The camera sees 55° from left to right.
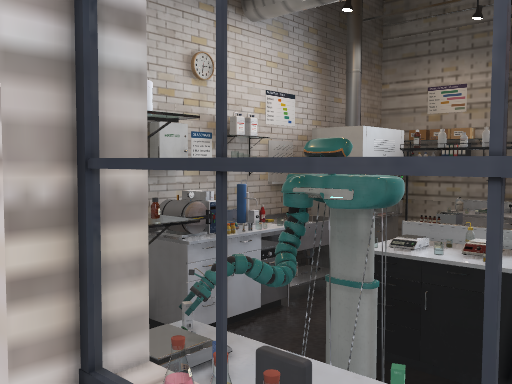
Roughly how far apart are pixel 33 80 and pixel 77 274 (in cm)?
42.1

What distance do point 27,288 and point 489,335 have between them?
33.94 inches

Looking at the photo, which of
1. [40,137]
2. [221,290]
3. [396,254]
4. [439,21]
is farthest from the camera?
[439,21]

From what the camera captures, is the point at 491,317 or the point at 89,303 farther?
the point at 89,303

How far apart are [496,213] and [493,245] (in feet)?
0.112

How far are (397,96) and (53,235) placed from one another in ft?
25.556

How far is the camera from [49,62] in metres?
1.015

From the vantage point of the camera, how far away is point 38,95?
100.1cm

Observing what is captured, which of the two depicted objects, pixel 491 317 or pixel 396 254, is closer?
pixel 491 317

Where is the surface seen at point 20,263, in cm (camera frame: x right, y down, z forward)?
(-47.5, 14.4, 98.9)

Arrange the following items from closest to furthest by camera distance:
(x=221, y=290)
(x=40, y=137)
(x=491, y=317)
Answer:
(x=491, y=317), (x=221, y=290), (x=40, y=137)

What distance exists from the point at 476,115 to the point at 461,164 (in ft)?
24.664

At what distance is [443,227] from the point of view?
4362 millimetres

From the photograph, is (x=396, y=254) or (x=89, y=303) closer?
(x=89, y=303)

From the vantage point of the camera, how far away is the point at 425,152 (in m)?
7.680

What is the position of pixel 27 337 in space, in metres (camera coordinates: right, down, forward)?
(-0.469, 0.298, 1.006)

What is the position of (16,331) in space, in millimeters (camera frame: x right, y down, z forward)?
(-483, 281, 989)

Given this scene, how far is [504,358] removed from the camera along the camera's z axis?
334.3cm

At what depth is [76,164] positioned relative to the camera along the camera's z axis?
106.9 cm

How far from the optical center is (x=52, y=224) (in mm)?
1035

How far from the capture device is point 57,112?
1033 mm

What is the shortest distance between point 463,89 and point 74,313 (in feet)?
24.520

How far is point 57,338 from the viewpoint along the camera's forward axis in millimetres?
1054
